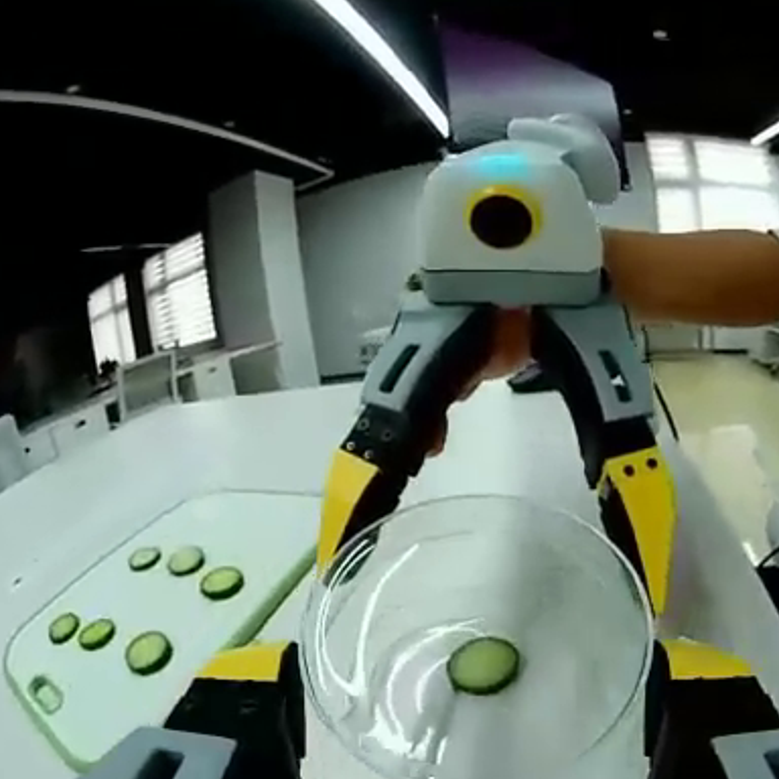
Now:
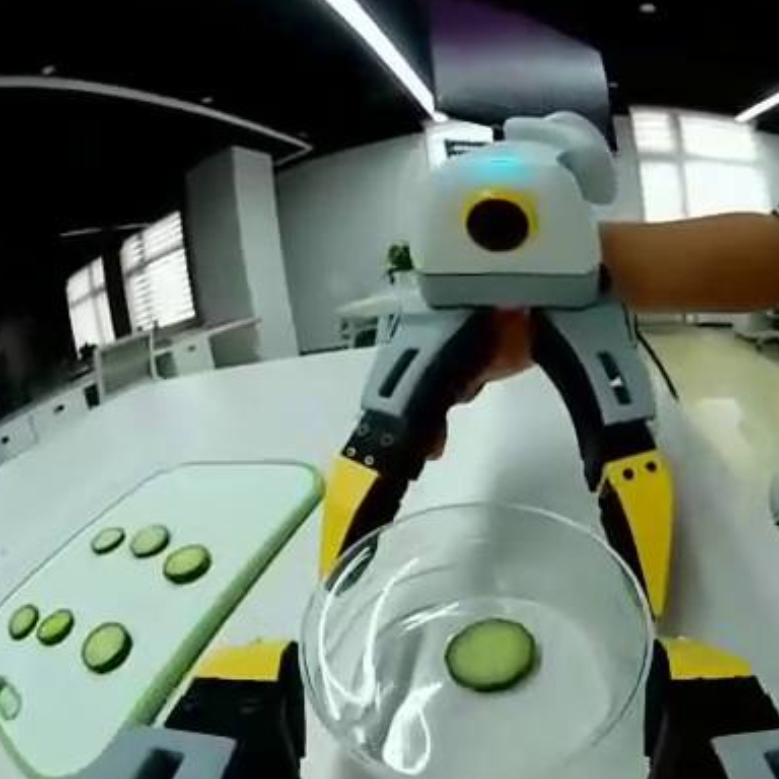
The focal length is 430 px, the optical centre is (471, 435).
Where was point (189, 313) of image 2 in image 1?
[210, 334]
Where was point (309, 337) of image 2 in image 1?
[329, 363]
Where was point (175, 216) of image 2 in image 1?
[197, 237]
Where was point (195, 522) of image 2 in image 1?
[228, 545]
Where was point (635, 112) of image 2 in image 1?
[651, 138]
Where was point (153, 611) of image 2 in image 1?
[191, 623]
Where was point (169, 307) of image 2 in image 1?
[190, 327]
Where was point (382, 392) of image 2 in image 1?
moved
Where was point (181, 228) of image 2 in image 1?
[203, 249]
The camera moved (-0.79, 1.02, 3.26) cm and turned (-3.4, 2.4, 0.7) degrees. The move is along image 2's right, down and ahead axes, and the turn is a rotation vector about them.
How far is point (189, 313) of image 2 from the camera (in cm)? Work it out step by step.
In image 1: (210, 334)
Lens distortion: too large to triangulate
Depth ≈ 406.0 cm
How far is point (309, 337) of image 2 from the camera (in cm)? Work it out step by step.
In image 1: (329, 363)
Lens distortion: too large to triangulate
Depth ≈ 493.6 cm
